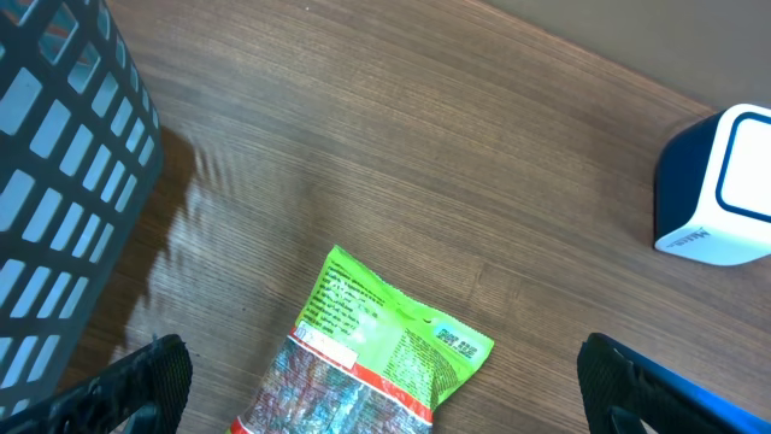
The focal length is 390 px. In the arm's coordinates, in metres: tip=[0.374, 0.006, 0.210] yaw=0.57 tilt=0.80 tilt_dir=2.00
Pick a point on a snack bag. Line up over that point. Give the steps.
Snack bag: at (378, 356)
Spot straight below the gripper: (344, 354)
Error right in the picture: about 0.023 m
Error up in the picture: about -0.001 m
Picture right, in the arm's axes = (cos(yaw), sin(yaw)) = (cos(0.57), sin(0.57)) = (0.842, 0.540)
Picture up, in the arm's axes = (-sin(yaw), cos(yaw)) = (-0.540, 0.842)
Move = error right * picture right + error up * picture up = 0.023 * (0.842, 0.540) + (-0.001) * (-0.540, 0.842) = (0.020, 0.012) m
Target = tip + move = (0.374, 0.006) + (0.020, 0.012) = (0.394, 0.018) m
Length of the move = sqrt(0.020^2 + 0.012^2) = 0.023 m
Lined up before the move (within 0.02 m)? 0.023 >= 0.02, so no
